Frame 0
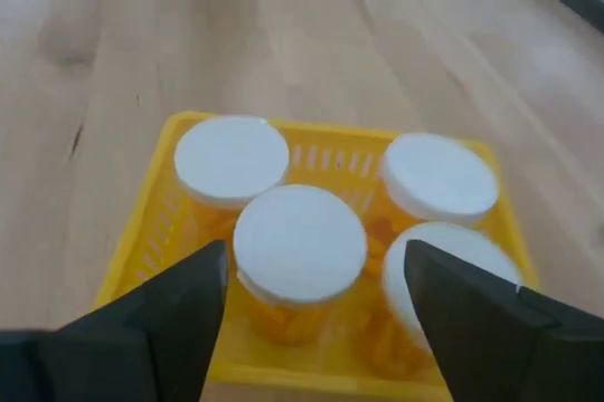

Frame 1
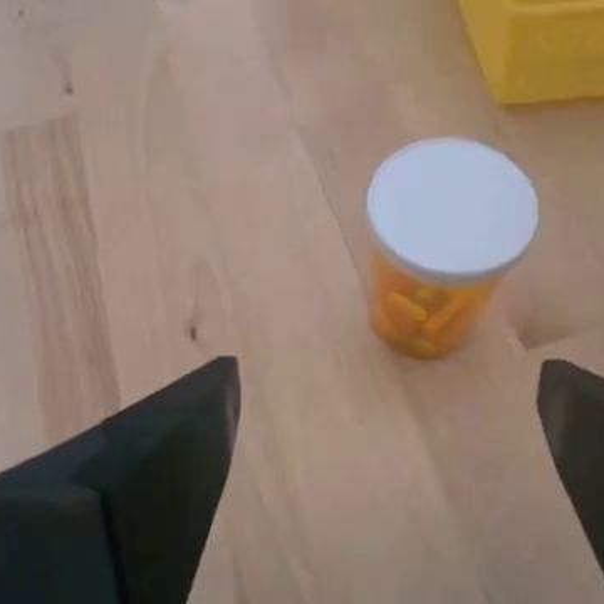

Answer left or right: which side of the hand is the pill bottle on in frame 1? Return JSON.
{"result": "right"}
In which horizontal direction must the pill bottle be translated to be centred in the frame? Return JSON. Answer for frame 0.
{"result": "left"}
